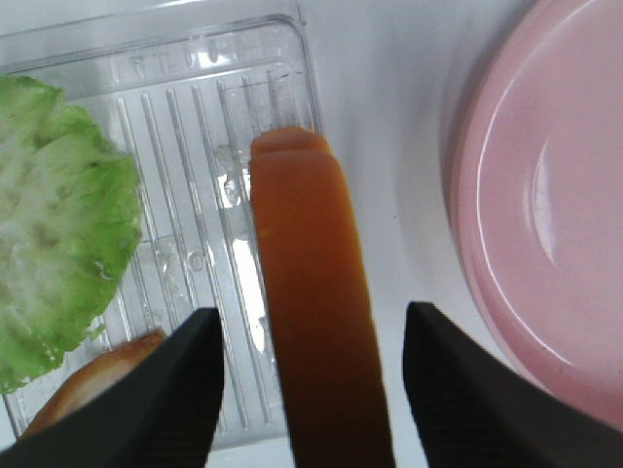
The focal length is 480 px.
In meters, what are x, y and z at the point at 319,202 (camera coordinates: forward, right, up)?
(0.090, 0.002, 0.002)

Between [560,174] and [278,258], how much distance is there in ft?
0.576

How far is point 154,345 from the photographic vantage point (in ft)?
0.729

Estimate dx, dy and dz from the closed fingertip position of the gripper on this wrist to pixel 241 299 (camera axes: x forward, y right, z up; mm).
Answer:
(103, -32, -9)

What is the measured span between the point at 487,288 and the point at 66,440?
0.596 feet

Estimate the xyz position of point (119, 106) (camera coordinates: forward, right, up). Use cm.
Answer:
(21.1, -8.3, 4.6)

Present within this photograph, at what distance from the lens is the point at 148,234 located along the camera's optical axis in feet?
0.718

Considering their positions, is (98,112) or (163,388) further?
(98,112)

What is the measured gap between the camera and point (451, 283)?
225 mm

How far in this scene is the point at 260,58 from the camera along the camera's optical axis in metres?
0.209

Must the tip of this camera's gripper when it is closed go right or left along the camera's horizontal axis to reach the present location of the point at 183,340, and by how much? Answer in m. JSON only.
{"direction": "left", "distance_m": 0.025}

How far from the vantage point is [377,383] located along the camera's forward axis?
0.289 ft

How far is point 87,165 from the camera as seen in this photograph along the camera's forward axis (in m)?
0.197

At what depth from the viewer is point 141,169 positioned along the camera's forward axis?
21.5 centimetres

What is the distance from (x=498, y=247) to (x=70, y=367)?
0.204 m

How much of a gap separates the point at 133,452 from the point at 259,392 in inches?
6.91

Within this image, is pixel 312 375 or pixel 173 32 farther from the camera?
pixel 173 32

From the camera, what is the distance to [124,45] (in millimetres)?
208

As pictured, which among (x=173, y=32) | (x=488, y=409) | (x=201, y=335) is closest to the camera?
(x=488, y=409)

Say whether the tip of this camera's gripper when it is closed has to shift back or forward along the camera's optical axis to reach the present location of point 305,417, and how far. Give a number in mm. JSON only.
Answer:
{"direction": "back", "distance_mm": 34}

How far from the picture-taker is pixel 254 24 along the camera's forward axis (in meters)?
0.208

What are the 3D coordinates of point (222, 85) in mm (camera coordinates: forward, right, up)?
(210, -38, 56)

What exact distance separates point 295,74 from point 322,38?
0.019 m

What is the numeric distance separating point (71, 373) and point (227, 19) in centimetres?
17.6

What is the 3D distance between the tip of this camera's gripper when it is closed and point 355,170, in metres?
0.112

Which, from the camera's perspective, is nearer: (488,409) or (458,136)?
(488,409)

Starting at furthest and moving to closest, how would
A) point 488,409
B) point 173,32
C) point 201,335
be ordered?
point 173,32 → point 201,335 → point 488,409
